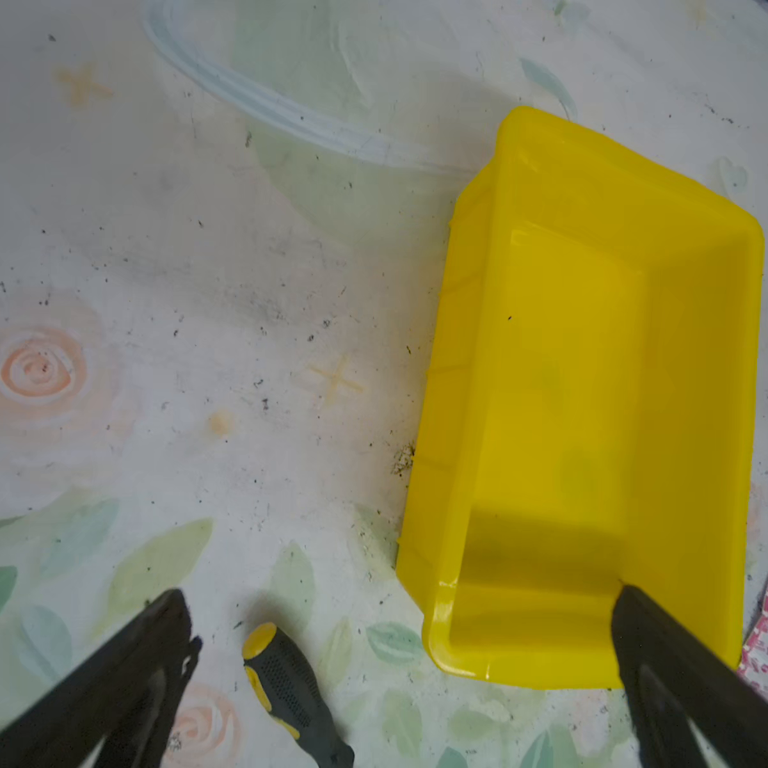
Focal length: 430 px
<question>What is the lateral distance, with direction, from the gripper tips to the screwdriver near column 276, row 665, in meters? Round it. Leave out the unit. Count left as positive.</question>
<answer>+0.06</answer>
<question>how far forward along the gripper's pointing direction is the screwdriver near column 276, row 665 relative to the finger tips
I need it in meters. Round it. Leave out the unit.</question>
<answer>0.06</answer>
